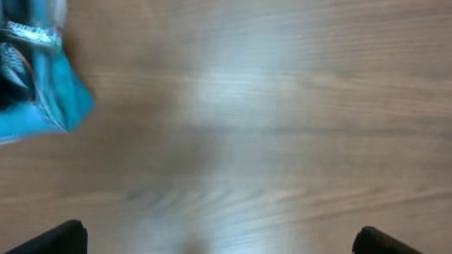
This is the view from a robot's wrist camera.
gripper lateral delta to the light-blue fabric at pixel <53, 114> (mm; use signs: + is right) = -179
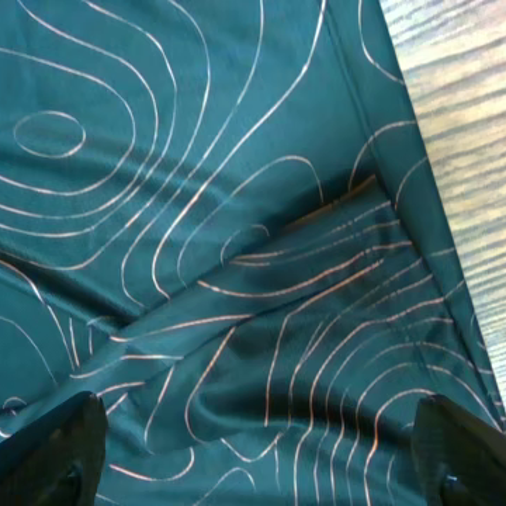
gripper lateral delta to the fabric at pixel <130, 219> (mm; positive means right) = -57
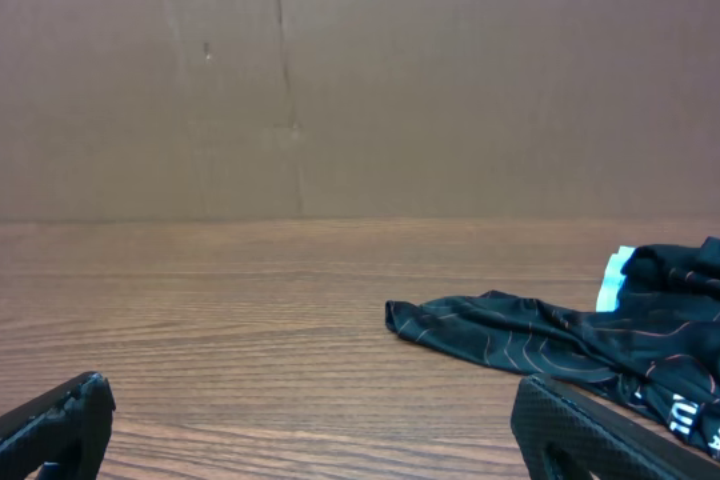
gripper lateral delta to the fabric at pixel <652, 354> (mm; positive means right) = 247
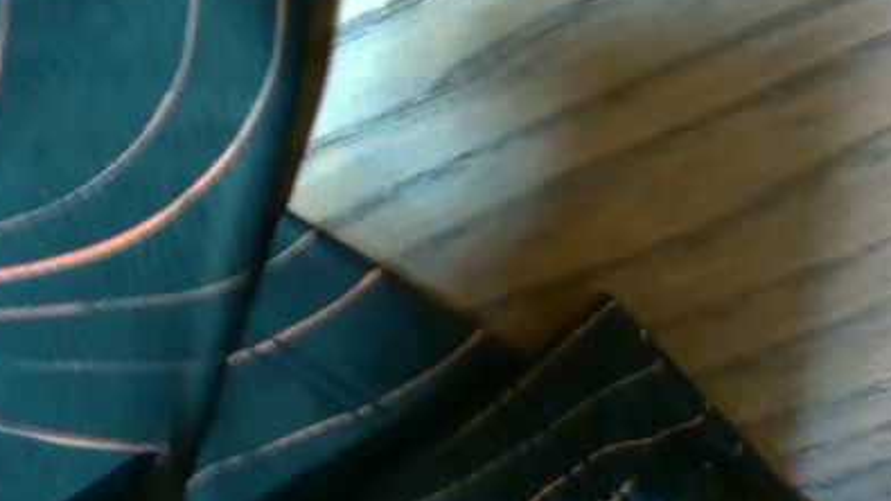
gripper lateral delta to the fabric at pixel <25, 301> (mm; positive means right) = -55
